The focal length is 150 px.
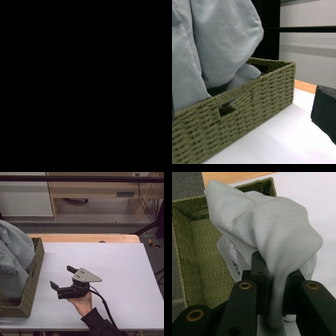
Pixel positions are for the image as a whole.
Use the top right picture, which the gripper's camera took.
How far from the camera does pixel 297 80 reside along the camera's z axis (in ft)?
1.985

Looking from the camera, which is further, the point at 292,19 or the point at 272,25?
the point at 292,19

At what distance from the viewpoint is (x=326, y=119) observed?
0.094 metres

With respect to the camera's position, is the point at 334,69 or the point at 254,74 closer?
the point at 254,74

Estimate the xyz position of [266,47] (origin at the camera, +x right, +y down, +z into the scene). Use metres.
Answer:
(0.112, -0.342, 1.510)

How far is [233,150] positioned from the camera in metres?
0.293

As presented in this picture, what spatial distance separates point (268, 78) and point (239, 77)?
6.8 centimetres

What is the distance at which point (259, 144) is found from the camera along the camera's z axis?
12.00 inches

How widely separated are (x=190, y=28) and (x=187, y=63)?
5.8 cm

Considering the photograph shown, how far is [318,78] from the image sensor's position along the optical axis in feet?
5.197

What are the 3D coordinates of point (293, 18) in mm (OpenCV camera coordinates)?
(385, -631, 1541)

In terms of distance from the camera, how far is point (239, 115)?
0.983 feet

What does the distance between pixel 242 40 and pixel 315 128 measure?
0.243m

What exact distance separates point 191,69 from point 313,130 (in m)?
0.280

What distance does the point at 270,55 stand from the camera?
1537 millimetres

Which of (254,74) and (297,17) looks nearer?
(254,74)

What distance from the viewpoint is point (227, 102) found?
0.286m

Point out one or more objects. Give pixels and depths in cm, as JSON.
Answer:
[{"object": "basket", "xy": [239, 105], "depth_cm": 29.2}, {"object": "cloth", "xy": [201, 44], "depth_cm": 23.9}, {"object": "counter", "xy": [286, 136], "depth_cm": 32.4}]
